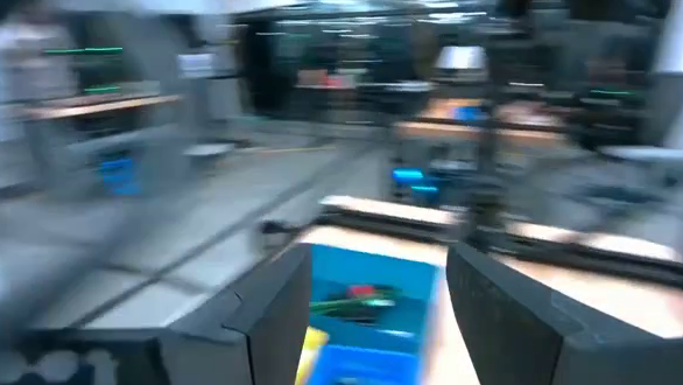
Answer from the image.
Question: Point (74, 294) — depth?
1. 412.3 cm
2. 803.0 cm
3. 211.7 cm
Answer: 3

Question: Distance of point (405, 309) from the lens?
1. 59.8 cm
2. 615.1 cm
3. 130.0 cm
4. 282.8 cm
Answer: 1

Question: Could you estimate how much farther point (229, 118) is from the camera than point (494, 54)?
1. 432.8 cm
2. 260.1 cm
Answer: 1

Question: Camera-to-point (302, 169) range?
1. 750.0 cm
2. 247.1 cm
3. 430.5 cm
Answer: 3

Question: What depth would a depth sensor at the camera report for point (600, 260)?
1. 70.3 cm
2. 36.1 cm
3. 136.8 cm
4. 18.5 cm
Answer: 1

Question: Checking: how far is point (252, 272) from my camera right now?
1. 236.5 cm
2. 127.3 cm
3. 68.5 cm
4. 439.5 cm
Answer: 3

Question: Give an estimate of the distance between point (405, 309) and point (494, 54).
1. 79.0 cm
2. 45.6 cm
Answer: 2

